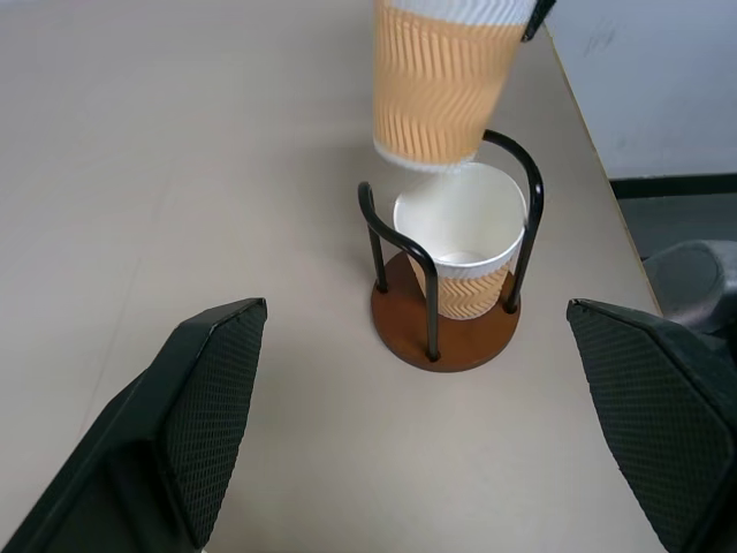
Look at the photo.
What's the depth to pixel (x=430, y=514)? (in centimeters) 25.7
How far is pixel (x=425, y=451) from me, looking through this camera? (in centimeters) 27.4
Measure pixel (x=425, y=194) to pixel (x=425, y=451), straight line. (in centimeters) 15.6
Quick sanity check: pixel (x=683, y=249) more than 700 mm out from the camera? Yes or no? No
